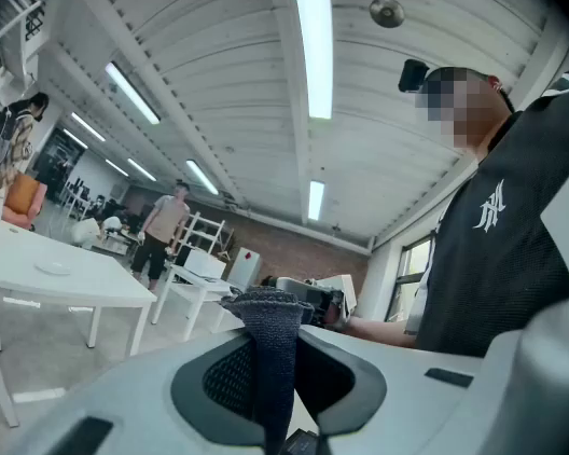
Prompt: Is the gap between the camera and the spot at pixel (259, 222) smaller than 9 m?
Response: yes

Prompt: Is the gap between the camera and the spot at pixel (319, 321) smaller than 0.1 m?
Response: no

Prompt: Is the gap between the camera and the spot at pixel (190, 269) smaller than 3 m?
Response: yes

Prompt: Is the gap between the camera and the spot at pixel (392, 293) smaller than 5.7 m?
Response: yes

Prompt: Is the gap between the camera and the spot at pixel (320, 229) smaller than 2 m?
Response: no

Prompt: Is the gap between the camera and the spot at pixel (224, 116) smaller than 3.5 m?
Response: yes

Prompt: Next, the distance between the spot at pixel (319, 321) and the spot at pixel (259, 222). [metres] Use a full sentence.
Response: The spot at pixel (319, 321) and the spot at pixel (259, 222) are 4.93 m apart.

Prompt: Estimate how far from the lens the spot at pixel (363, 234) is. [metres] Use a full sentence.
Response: The spot at pixel (363, 234) has a depth from the camera of 4.32 m.

